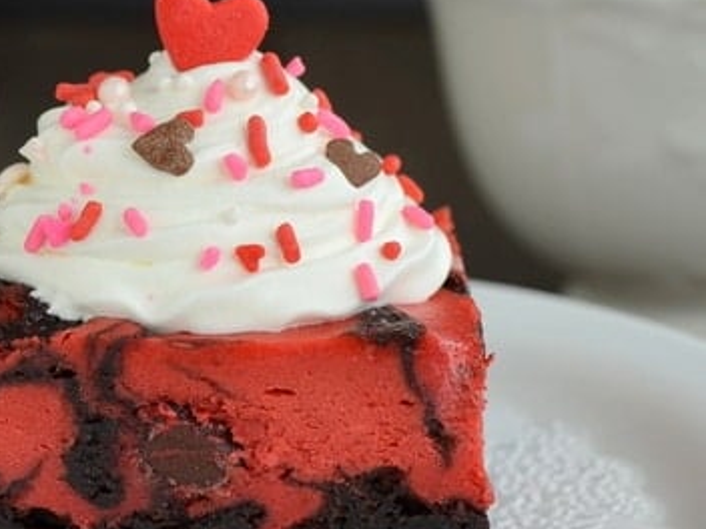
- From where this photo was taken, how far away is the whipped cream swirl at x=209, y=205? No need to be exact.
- 33 centimeters
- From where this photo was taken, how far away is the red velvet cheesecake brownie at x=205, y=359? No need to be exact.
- 32 centimeters
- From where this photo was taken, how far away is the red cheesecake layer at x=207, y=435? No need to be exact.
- 32 centimeters
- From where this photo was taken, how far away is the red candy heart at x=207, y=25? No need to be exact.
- 34 centimeters
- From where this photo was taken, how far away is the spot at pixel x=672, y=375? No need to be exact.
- 37 centimeters
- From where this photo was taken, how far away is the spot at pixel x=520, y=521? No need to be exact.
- 34 centimeters
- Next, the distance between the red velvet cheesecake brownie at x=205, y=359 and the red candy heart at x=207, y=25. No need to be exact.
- 4 centimeters
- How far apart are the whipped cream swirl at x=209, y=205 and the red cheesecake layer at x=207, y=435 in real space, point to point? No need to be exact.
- 2 centimeters
